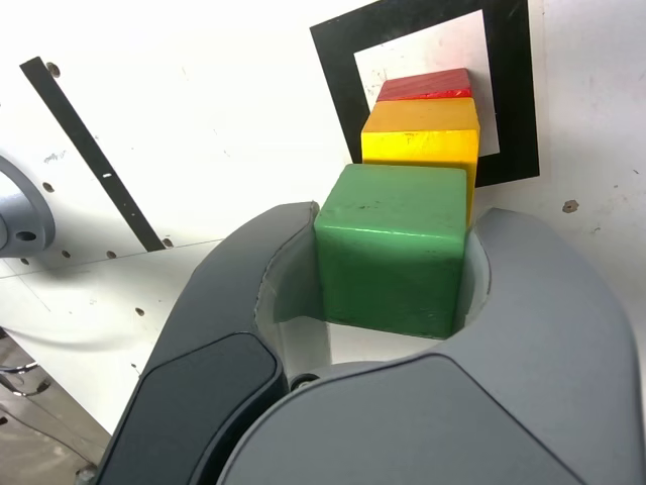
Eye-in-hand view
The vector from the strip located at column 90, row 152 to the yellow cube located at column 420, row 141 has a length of 247 millimeters.
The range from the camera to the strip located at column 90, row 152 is 278 millimeters.
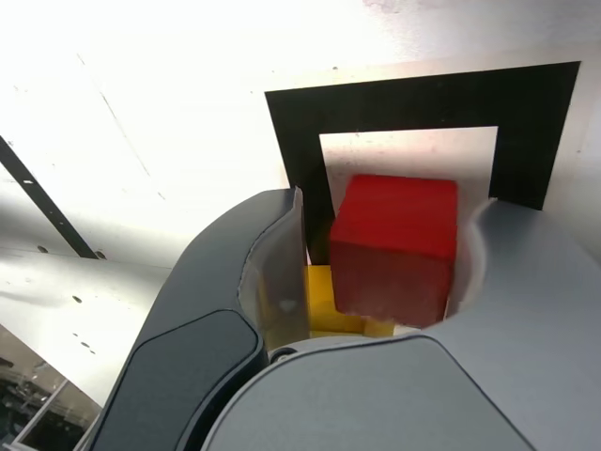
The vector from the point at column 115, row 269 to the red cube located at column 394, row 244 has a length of 229 millimeters.
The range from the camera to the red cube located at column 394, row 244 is 116 millimeters.
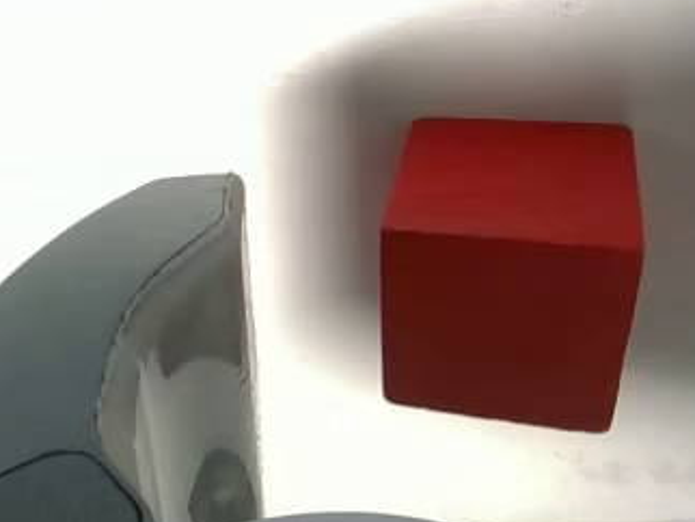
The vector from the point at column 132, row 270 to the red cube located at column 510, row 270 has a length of 66 millimeters.
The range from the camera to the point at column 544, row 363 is 146 millimeters.
